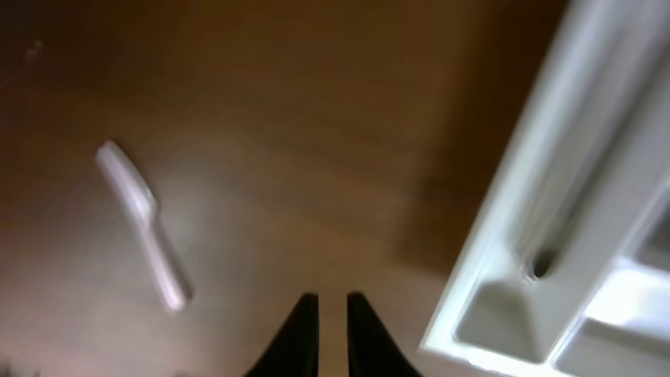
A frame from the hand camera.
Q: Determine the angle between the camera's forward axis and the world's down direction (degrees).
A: 21
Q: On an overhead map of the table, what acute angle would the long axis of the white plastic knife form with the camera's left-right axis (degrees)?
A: 76
